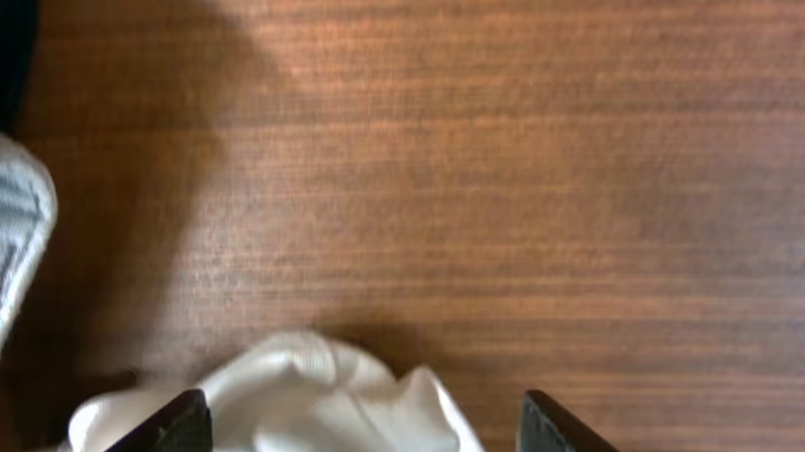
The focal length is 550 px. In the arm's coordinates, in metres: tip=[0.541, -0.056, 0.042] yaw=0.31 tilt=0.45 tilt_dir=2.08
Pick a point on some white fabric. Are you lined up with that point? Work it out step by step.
White fabric: at (347, 444)
Spot straight below the gripper: (382, 350)
Error right in the picture: about -0.008 m
Error up in the picture: about -0.021 m
Picture right, in the arm's axes = (cos(yaw), sin(yaw)) = (cos(0.31), sin(0.31)) = (0.952, 0.305)
Picture up, in the arm's axes = (-sin(yaw), cos(yaw)) = (-0.305, 0.952)
Move = error right * picture right + error up * picture up = -0.008 * (0.952, 0.305) + (-0.021) * (-0.305, 0.952) = (-0.001, -0.022) m
Target = tip + move = (0.541, -0.056) + (-0.001, -0.022) = (0.540, -0.078) m
Distance to move = sqrt((-0.001)^2 + (-0.022)^2) = 0.022 m
Lined up (within 0.02 m)? 0.022 >= 0.02, so no
